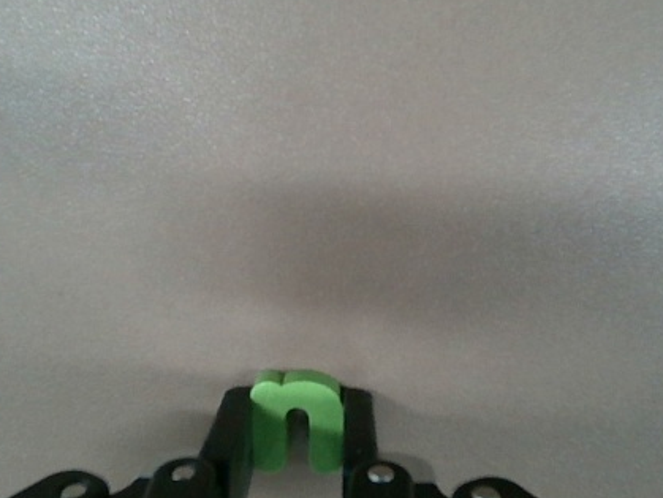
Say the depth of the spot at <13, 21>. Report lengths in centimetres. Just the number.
14.3
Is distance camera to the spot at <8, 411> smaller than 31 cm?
Yes.
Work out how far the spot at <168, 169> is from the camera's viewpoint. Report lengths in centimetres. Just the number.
14.9
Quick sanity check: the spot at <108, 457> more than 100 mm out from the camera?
Yes.
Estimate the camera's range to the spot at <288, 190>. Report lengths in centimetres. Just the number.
15.0
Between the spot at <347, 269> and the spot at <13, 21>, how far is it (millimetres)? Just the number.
100
